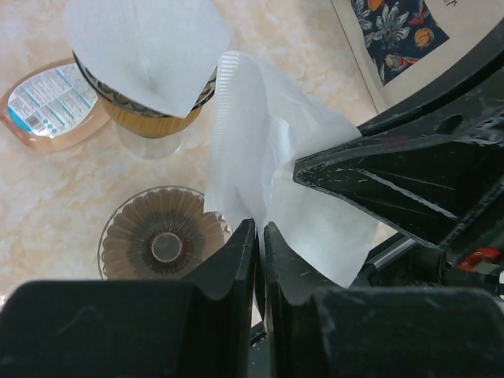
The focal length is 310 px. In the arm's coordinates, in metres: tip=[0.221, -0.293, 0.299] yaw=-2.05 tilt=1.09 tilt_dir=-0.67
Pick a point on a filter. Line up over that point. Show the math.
Filter: pixel (160, 235)
Spot straight below the gripper: (207, 236)
Offset right in the image ~ -0.040 m
Offset up in the image ~ 0.002 m
Image right, in the arm's axes = (cos(yaw), sin(yaw)) = (cos(-2.05), sin(-2.05)) = (-0.461, -0.887)
Image up, in the arm's axes = (-sin(yaw), cos(yaw)) = (0.887, -0.461)
Move = offset right * image right + offset up * image up = -0.040 * (-0.461, -0.887) + 0.002 * (0.887, -0.461) = (0.020, 0.035) m
New position = tip + move = (0.221, -0.293) + (0.020, 0.035) = (0.241, -0.258) m
Length of the move = sqrt(0.020**2 + 0.035**2) = 0.040 m
Already lined up (within 0.02 m)? 0.040 >= 0.02, so no
